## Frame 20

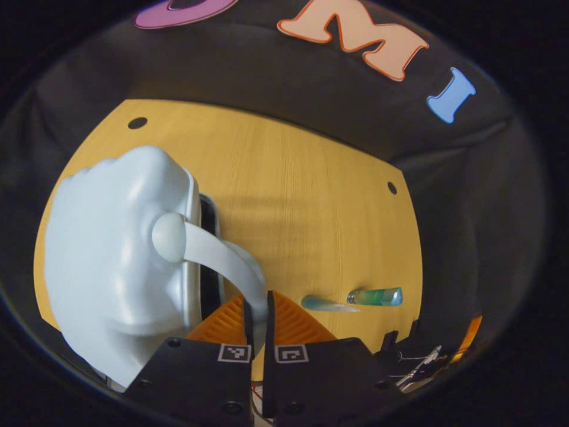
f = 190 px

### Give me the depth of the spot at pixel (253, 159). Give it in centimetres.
Approx. 35 cm

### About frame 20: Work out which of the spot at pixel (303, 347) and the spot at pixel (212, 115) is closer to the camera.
The spot at pixel (303, 347)

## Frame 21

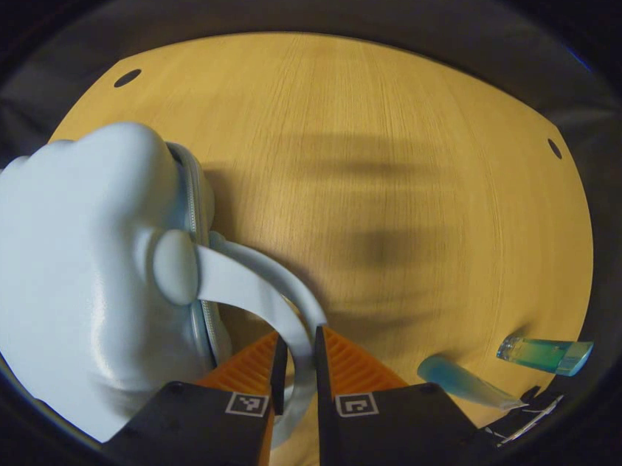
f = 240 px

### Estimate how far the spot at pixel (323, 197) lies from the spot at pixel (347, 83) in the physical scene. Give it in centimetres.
Approx. 17 cm

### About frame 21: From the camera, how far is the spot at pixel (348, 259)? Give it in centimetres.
Approx. 18 cm

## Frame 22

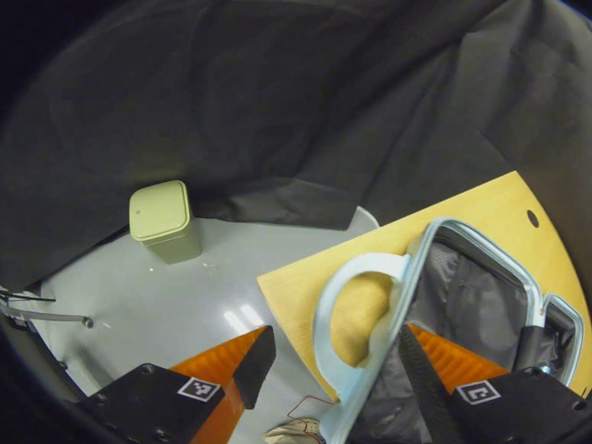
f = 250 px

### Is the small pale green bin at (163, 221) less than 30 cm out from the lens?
Nope

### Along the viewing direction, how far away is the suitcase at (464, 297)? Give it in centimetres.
Approx. 21 cm

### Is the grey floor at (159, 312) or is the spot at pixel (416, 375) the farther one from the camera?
The grey floor at (159, 312)

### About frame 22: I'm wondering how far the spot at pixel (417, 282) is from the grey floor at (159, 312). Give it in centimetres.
Approx. 89 cm

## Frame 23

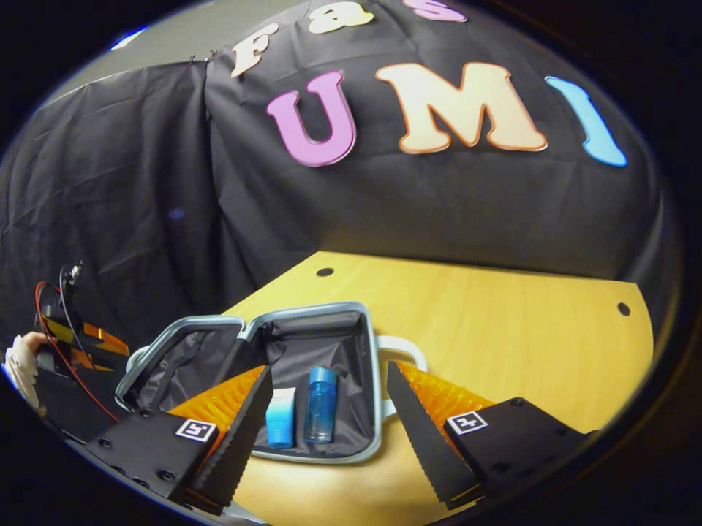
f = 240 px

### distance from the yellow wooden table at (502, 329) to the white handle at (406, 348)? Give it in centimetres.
Approx. 21 cm

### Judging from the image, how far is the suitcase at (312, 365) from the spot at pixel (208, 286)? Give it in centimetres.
Approx. 93 cm

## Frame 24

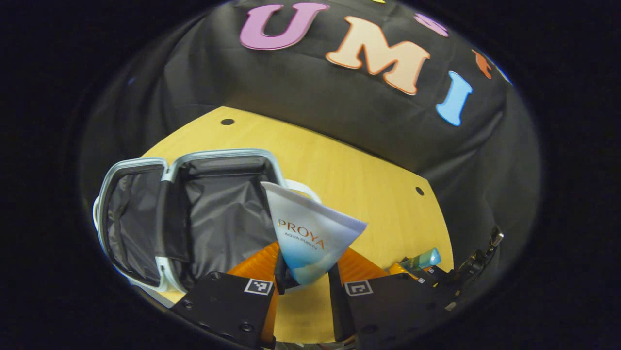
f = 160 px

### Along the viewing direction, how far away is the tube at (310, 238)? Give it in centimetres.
Approx. 8 cm

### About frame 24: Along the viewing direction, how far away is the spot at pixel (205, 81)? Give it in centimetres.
Approx. 46 cm

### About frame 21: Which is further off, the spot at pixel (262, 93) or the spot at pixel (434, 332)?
The spot at pixel (262, 93)

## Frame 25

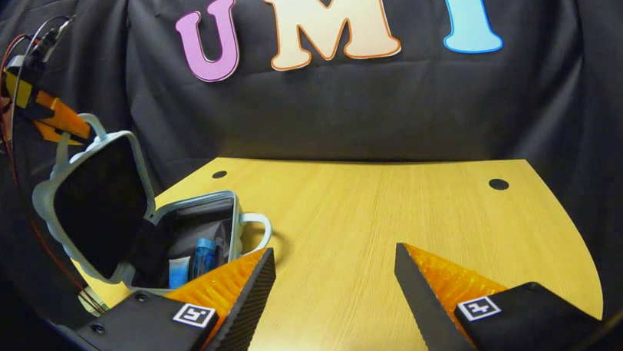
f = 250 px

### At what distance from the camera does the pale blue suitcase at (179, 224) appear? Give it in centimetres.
Approx. 55 cm

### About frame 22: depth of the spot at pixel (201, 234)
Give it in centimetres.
Approx. 90 cm

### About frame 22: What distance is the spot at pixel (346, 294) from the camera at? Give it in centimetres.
Approx. 23 cm

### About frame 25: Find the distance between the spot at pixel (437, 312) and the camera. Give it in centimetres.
Approx. 8 cm

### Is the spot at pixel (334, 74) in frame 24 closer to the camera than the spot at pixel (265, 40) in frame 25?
Yep

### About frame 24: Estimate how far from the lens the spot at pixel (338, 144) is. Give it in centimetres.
Approx. 61 cm

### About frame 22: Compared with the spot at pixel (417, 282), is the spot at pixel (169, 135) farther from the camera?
Yep

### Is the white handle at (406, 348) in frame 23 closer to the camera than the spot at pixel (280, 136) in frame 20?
Yep

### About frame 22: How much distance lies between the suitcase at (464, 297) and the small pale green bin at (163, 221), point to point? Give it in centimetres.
Approx. 70 cm

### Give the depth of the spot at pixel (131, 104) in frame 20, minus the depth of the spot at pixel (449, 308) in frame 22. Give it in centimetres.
8 cm

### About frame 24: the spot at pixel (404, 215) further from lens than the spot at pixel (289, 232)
Yep

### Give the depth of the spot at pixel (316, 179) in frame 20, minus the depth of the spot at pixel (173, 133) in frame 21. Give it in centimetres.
20 cm

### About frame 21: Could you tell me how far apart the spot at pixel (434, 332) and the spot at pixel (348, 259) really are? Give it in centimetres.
Approx. 11 cm

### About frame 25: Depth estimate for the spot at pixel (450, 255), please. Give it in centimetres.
Approx. 37 cm

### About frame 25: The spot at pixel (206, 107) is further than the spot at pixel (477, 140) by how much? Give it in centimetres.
Approx. 24 cm

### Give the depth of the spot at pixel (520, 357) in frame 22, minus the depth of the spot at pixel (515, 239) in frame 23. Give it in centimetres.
-34 cm

